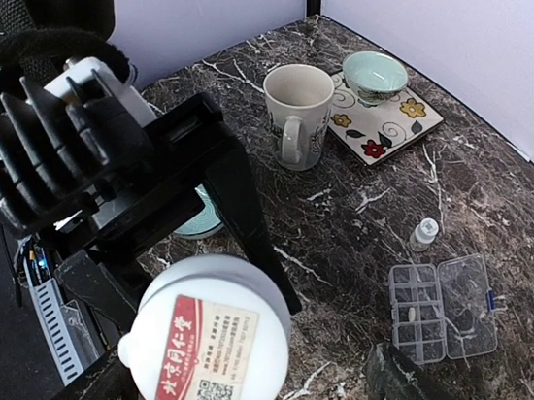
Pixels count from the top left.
- Is the breadth of the flowered mug near (297, 89) smaller than 1.5 inches? Reply YES or NO.
- NO.
- Distance, the white pill bottle near (203, 350) to the pale green bowl near (375, 75)?
- 23.3 inches.
- What's the camera depth reading for the white pill bottle near (203, 350)?
- 2.8 inches.
